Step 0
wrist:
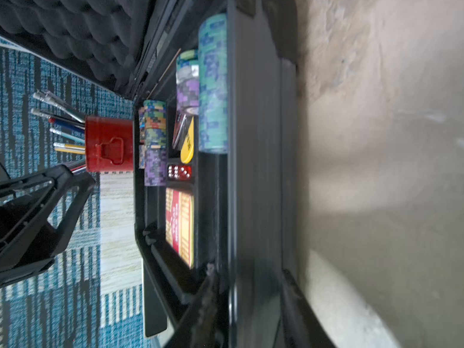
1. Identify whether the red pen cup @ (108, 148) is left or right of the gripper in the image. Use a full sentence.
To reach the red pen cup @ (108, 148), the hand has to go left.
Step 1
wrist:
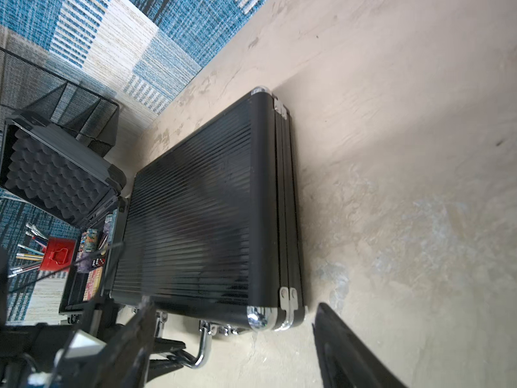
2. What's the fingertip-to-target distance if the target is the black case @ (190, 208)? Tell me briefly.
Distance from the fingertips to the black case @ (190, 208): 17.8 cm.
